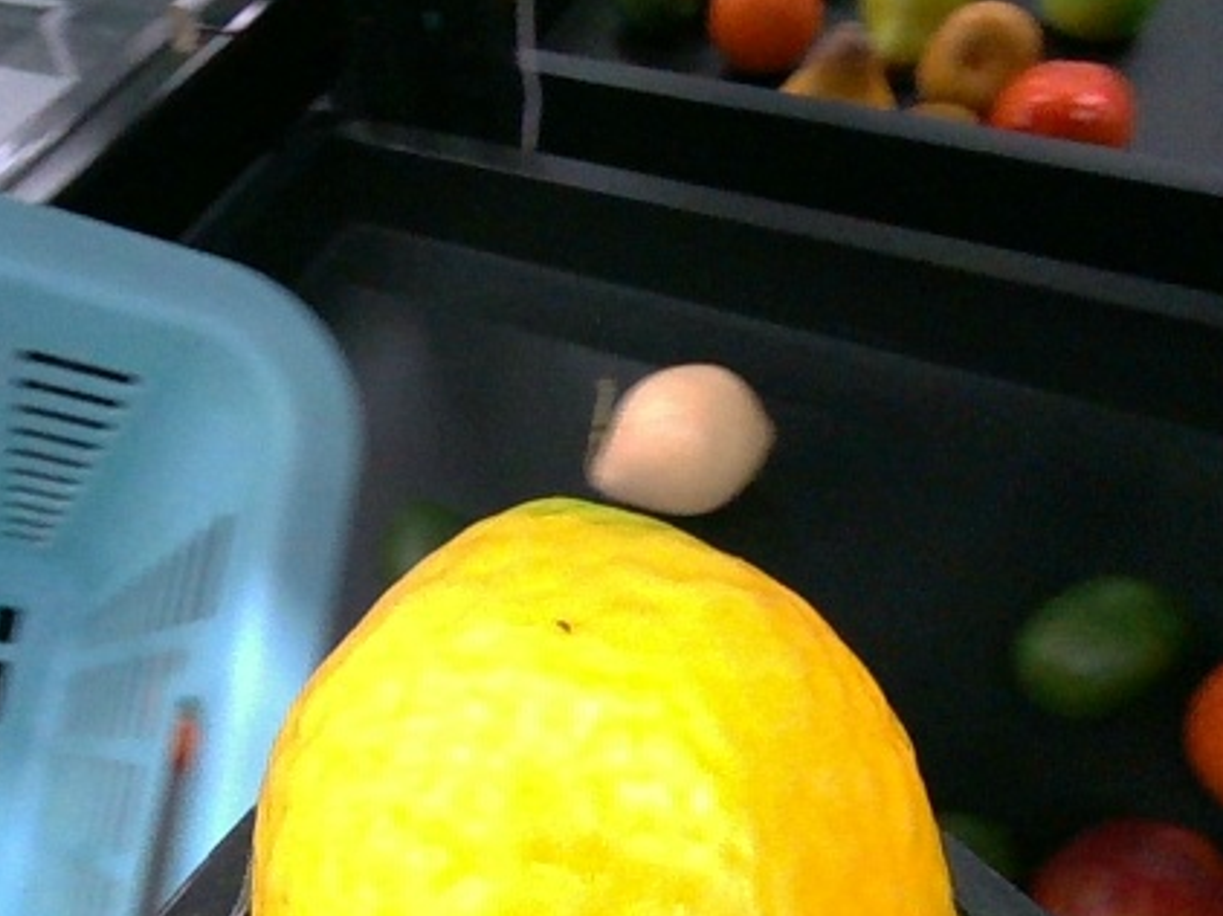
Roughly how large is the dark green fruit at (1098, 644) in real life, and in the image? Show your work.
True size ≈ 8.1 cm
Endpoints: (1027, 697), (1167, 593)
Size in the image = √((1167 − 1027)² + (697 − 593)²) = 174 px
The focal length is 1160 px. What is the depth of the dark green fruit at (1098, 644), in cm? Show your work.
Distance from the camera = focal length × true size / size in the image = 1160 × 8.1 / 174 = 54.0 cm
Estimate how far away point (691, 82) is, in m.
0.839
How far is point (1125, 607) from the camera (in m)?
0.543
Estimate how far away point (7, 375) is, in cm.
27.5
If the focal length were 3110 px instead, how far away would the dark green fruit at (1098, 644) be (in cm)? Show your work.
Distance from the camera = focal length × true size / size in the image = 3110 × 8.1 / 174 = 144.8 cm
